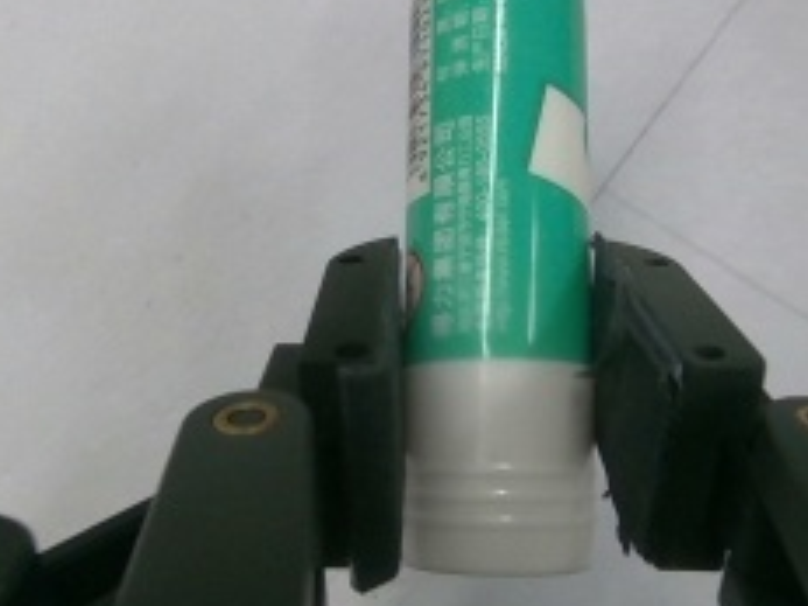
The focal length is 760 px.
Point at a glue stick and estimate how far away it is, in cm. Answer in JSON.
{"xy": [498, 387], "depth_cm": 8.6}
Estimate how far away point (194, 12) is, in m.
0.19
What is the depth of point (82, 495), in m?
0.16
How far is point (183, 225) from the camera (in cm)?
17.4
